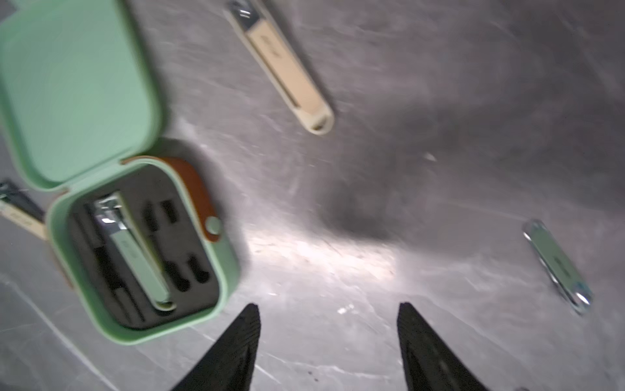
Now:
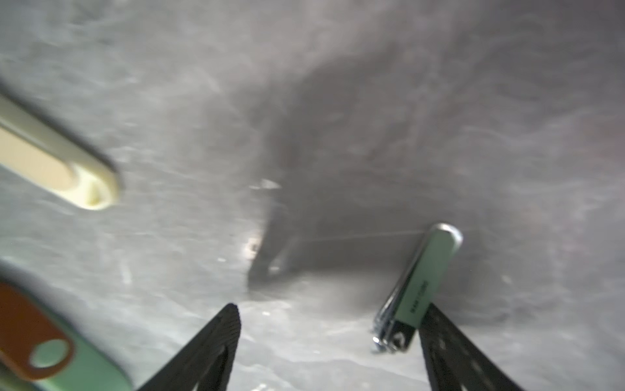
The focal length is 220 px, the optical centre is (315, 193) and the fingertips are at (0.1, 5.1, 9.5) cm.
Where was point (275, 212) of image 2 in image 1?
[427, 176]
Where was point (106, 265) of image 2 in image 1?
[282, 175]
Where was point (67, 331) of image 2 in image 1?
[219, 216]
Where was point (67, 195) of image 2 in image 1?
[304, 117]
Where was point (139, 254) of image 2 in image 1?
[313, 175]
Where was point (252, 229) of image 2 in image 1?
[405, 183]
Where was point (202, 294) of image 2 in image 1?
[344, 218]
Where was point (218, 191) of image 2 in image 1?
[395, 150]
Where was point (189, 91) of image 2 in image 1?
[409, 87]
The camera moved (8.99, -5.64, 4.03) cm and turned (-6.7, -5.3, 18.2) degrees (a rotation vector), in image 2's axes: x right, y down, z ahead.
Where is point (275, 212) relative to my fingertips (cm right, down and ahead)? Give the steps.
In image 1: (427, 176)
Lens distortion: small
Corrected for the turn = (427, 176) rotated by (6.7, 5.3, -18.2) degrees = (441, 108)
Parallax in x = 441 − 275 = 166 px
Pixels from centre = 441 − 315 = 126 px
Depth = (focal length × move right − pixels from centre × move ahead) / parallax = (220 × 8.99 − 126 × 4.03) / 166 = (1977.8 − 507.78) / 166 = 1470.02 / 166 = 8.9 cm
Right of the camera = (x − centre x) × depth / focal length = (275 − 315) × 8.9 / 220 = -1.6 cm
Down from the camera = (y − centre y) × depth / focal length = (212 − 193) × 8.9 / 220 = 0.8 cm
From the fingertips = (right, down, depth) − fingertips = (-1.6, 0.8, 8.9) − (0.1, 5.1, 9.5) = (-1.7, -4.3, -0.6) cm
Would the fingertips close on that exact spot? no
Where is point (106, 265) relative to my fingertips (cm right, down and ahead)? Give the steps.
In image 1: (282, 175)
Lens distortion: small
Corrected for the turn = (282, 175) rotated by (6.7, 5.3, -18.2) degrees = (294, 158)
Parallax in x = 294 − 106 = 188 px
Pixels from centre = 294 − 315 = -21 px
Depth = (focal length × move right − pixels from centre × move ahead) / parallax = (220 × 8.99 − (-21) × 4.03) / 188 = (1977.8 − (-84.63)) / 188 = 2062.43 / 188 = 11.0 cm
Right of the camera ≈ -10.5 cm
Down from the camera ≈ 3.4 cm
From the fingertips = (right, down, depth) − fingertips = (-10.5, 3.4, 11.0) − (0.1, 5.1, 9.5) = (-10.6, -1.7, 1.5) cm
Would the fingertips close on that exact spot? no
